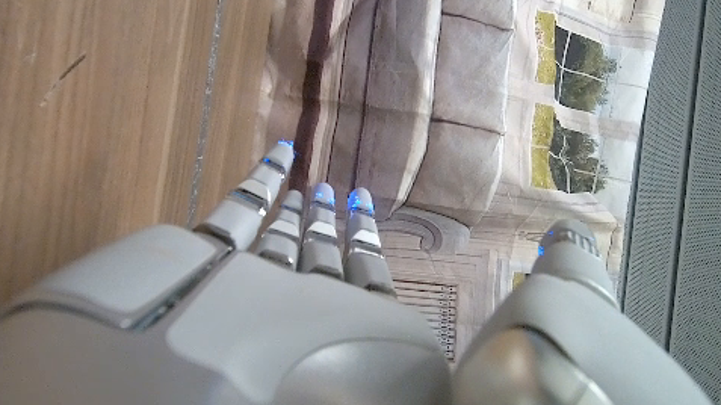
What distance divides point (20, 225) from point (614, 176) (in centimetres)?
92.2

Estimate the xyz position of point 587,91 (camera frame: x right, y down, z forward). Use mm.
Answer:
(493, -224, 726)

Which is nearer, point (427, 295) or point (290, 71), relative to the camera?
point (290, 71)

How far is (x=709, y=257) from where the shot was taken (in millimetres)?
1180

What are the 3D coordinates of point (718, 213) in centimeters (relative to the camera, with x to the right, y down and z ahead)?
(124.2, 3.6, 116.8)

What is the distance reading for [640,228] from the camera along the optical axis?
4.591 ft

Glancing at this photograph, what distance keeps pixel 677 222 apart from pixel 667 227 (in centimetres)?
3.7

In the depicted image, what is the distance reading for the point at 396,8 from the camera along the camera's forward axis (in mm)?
609

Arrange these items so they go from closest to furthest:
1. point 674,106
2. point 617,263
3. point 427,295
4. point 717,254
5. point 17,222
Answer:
point 17,222, point 427,295, point 617,263, point 717,254, point 674,106

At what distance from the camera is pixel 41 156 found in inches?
6.18

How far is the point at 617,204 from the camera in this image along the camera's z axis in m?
0.737

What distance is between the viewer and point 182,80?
29.0cm

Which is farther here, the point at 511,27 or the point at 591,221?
the point at 591,221

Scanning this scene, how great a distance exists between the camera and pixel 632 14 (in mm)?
732

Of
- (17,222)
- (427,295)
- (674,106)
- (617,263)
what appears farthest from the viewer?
(674,106)

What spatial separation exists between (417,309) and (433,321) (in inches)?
1.49

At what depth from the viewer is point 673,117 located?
1.329 metres

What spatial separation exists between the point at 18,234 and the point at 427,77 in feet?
1.845

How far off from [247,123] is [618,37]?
80.7 cm

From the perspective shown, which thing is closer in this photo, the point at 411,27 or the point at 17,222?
the point at 17,222

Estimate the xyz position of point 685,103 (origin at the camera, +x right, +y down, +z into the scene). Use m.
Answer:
(1.265, -0.357, 1.302)

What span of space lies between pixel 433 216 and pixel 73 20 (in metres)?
0.565

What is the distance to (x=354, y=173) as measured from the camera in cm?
58.8
